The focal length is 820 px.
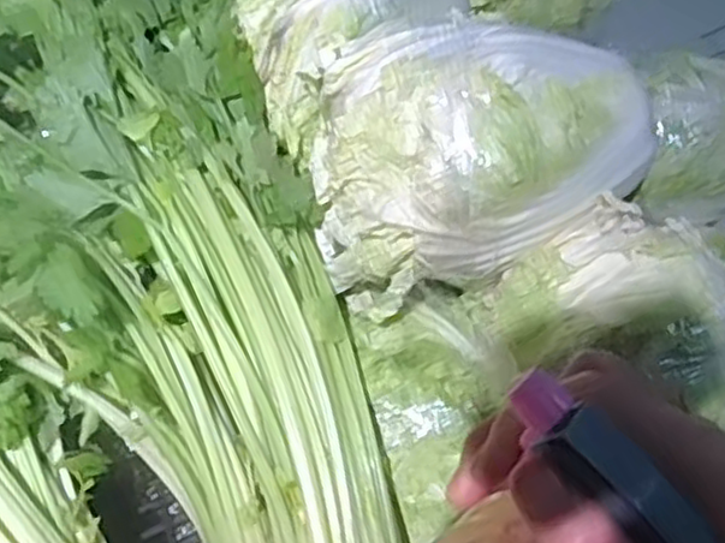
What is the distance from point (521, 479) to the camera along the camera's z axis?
0.762ft

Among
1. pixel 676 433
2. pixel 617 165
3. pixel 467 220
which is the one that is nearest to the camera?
pixel 676 433

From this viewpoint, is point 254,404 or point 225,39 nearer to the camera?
point 254,404

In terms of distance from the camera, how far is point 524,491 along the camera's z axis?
23.1cm

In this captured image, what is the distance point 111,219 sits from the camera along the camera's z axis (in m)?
0.48

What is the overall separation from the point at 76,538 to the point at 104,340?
11.1cm

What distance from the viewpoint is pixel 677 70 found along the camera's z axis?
22.28 inches

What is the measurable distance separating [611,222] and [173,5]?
12.57 inches

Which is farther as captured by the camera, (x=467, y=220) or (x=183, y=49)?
(x=183, y=49)

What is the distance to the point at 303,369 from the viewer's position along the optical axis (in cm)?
45.6

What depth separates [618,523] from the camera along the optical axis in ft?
0.75

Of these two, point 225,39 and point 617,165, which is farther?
point 225,39

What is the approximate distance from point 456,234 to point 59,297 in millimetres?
202

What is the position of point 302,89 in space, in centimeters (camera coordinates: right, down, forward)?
(-3.7, -11.4, 52.2)

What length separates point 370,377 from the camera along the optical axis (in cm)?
49.4

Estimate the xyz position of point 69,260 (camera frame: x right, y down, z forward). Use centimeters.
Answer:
(-14.7, -0.5, 42.5)

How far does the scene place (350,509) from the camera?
441mm

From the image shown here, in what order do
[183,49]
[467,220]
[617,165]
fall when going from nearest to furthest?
[467,220] → [617,165] → [183,49]

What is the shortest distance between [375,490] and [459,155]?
0.19m

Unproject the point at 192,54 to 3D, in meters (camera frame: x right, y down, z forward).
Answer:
(-0.102, -0.131, 0.509)

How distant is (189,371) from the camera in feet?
1.56

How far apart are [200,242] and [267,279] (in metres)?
0.04

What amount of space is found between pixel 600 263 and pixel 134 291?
0.26 meters
